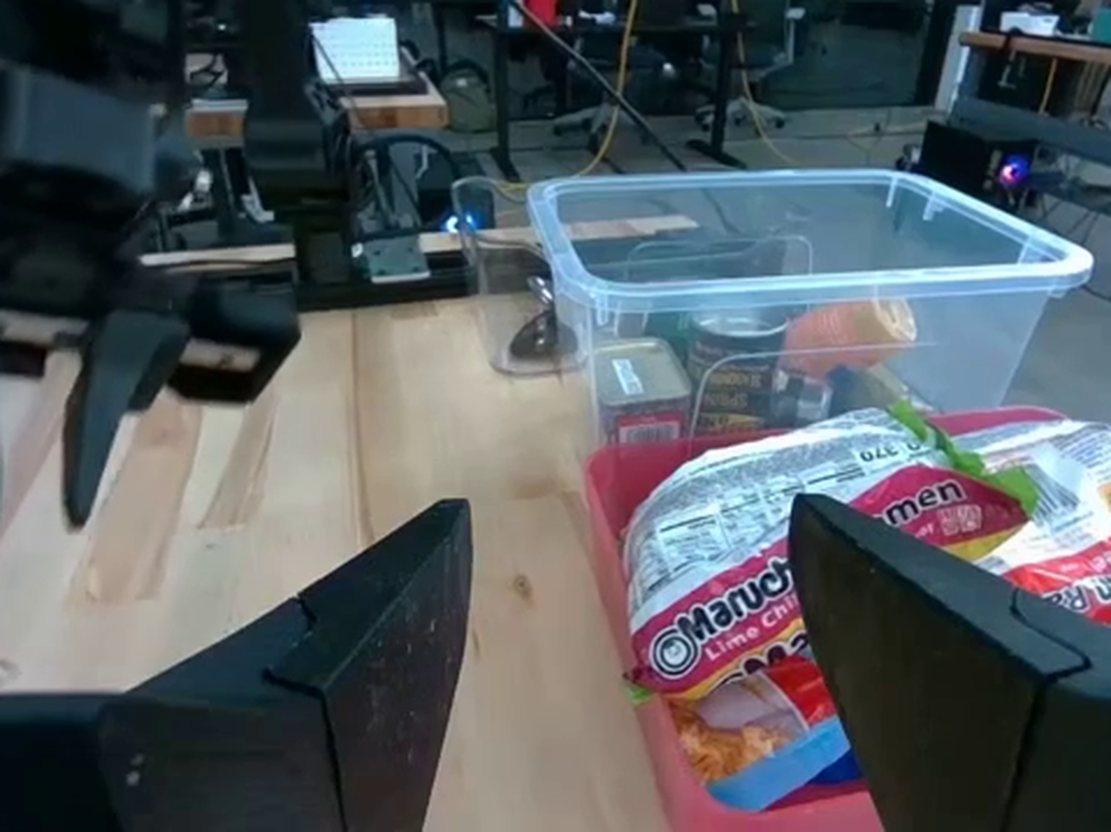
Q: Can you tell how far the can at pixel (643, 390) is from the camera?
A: 36.4 centimeters
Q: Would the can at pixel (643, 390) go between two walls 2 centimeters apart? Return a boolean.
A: false
